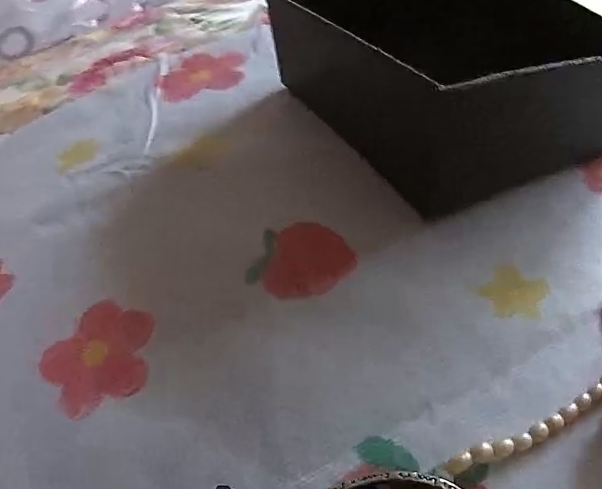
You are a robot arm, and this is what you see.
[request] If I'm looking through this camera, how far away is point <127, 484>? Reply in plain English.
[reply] 12.6 cm, roughly.
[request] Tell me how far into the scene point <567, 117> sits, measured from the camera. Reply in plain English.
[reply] I'd estimate 16.6 cm.
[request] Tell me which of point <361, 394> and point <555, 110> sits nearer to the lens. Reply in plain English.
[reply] Point <361, 394> is the nearer one.
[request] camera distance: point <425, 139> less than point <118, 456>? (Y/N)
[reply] N.
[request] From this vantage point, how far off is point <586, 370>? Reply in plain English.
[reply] Somewhere near 13.3 cm.
